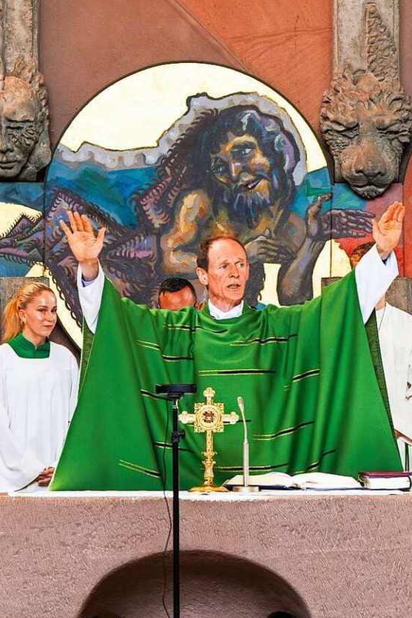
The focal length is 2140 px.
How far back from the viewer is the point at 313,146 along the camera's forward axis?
48.8 ft

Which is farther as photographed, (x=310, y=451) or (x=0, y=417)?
(x=0, y=417)

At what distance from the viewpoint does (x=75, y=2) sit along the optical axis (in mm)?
15359

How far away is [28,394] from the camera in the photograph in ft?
43.8

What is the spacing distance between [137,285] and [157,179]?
79 cm

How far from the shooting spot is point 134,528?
8214 millimetres

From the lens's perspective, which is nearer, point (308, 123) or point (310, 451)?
point (310, 451)

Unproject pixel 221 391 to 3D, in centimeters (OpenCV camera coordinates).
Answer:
(7, 38, 987)

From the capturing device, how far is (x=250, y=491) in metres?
8.61

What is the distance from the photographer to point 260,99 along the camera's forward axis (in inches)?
590

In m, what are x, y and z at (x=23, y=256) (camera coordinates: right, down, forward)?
(-1.24, -0.36, 14.58)

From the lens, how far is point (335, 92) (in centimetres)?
1478

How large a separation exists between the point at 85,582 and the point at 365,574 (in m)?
1.07

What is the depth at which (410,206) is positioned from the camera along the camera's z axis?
1470 centimetres

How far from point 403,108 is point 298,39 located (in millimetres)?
1026

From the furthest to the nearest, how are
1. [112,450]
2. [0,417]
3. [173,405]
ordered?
[0,417], [112,450], [173,405]

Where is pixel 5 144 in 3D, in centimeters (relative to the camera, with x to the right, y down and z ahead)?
(-135, -111, 1443)

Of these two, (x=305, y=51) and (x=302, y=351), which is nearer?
(x=302, y=351)

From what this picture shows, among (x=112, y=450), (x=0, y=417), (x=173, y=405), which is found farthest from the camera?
(x=0, y=417)

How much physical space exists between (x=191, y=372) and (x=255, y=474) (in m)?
0.69

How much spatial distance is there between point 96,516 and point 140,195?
6852 mm

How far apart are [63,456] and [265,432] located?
1002mm

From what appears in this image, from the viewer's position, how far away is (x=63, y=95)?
49.7 feet
